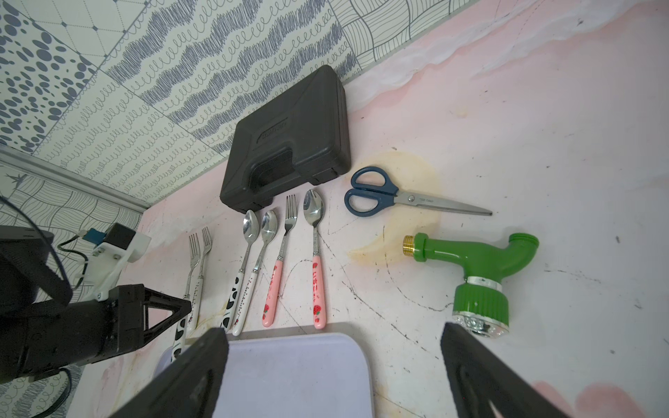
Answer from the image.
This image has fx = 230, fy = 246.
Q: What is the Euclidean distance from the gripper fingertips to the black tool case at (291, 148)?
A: 11.5 in
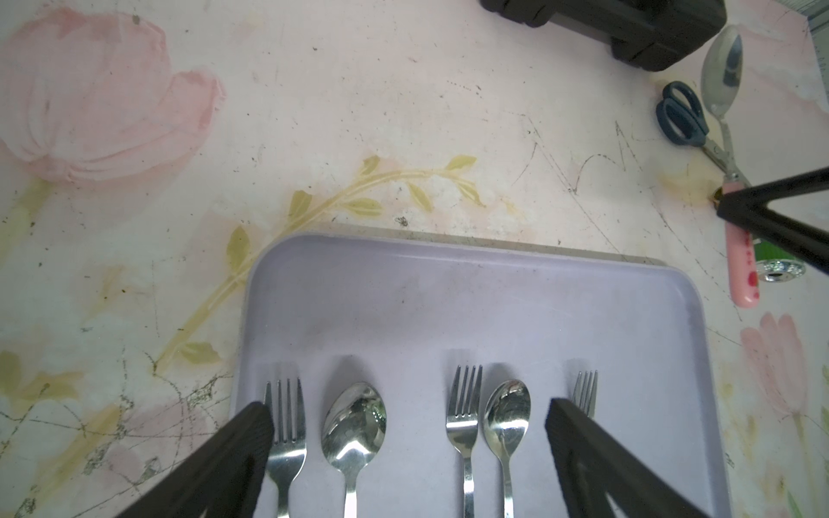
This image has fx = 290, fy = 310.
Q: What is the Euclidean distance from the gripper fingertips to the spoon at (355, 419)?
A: 3.4 in
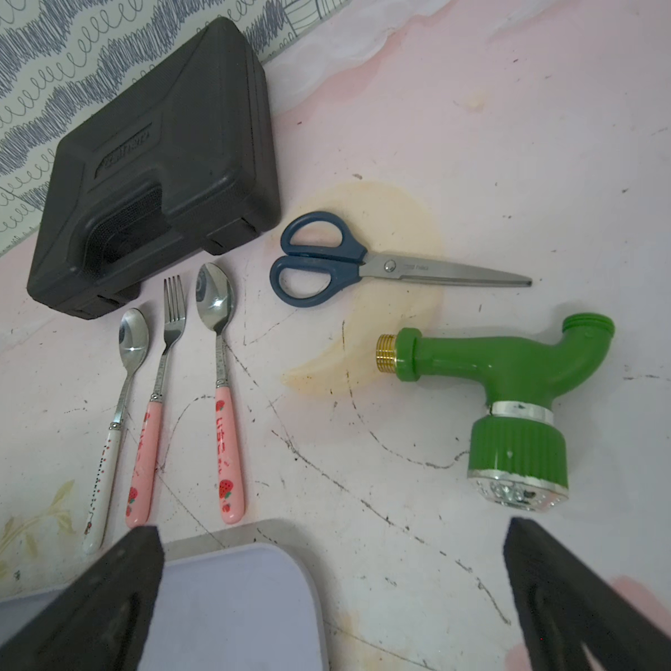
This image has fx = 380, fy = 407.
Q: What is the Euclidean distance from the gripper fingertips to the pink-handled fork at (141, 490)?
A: 8.9 in
